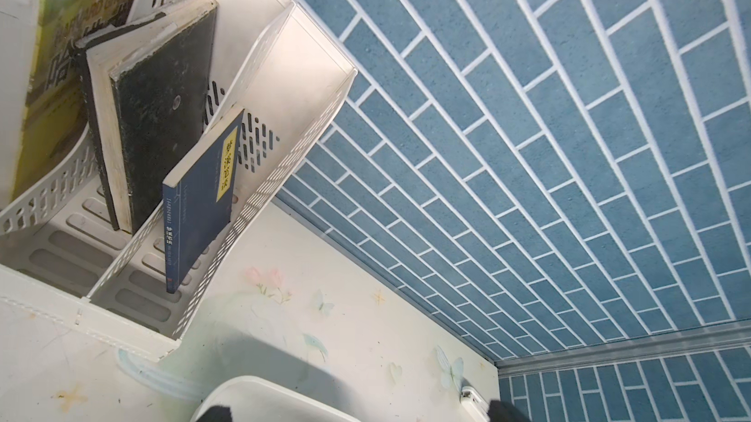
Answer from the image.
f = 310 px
The hand-frame displacement from the fingertips to the cream file organizer at [262, 97] is 0.12m to the left, 0.06m up and 0.34m forward.
